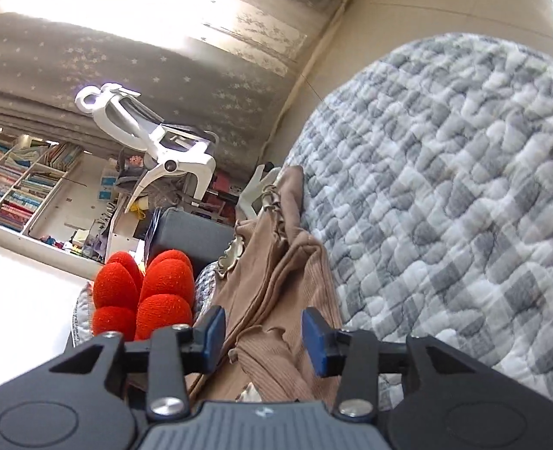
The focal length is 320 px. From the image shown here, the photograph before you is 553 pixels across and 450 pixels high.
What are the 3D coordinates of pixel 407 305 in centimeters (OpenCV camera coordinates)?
(7.7, 4.6, 17.2)

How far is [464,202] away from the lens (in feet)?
0.529

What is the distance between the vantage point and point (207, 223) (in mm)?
1001

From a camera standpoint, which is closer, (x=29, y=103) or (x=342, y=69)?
(x=342, y=69)

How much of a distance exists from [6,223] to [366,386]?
6.327 feet

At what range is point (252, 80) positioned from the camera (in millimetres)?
1859

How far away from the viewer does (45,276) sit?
4.442 feet

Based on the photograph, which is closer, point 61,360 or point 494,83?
point 61,360

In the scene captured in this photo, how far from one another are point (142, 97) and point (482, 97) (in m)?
2.029

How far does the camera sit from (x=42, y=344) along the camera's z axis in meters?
1.098

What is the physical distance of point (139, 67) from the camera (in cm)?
168.7

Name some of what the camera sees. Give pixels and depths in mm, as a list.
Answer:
- quilt [475, 191]: 156 mm
- white desk chair [155, 144]: 1321 mm

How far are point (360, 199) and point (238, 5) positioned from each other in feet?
5.983

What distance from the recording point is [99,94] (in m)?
1.296

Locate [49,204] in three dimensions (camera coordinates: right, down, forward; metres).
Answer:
(-1.452, -0.143, 1.688)

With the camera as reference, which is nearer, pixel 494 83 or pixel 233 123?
pixel 494 83

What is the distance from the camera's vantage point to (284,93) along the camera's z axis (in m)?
1.937

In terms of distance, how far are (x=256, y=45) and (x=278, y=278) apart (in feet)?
6.021
